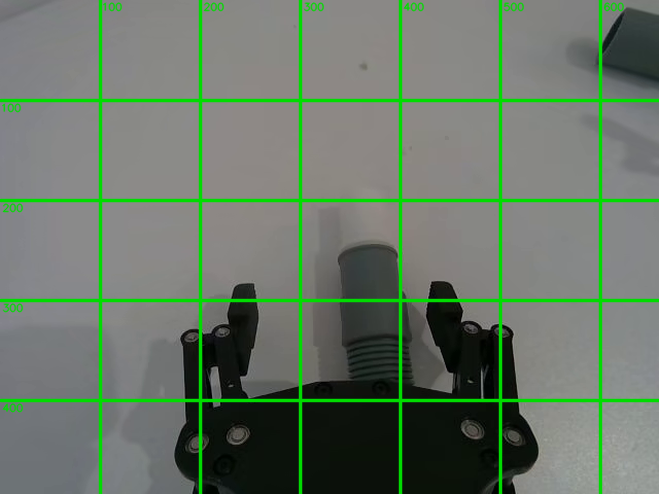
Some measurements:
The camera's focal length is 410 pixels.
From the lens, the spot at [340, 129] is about 227 millimeters away.
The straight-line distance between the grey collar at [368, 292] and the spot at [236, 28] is 201 millimeters.
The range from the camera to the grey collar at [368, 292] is 158 millimeters.
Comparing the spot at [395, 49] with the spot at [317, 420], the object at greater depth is the spot at [395, 49].
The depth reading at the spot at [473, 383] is 125 millimeters.
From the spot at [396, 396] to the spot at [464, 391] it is 28 millimeters.
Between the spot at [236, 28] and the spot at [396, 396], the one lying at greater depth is the spot at [236, 28].
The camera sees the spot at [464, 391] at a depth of 122 millimeters.
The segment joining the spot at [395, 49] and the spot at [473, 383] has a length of 218 millimeters.
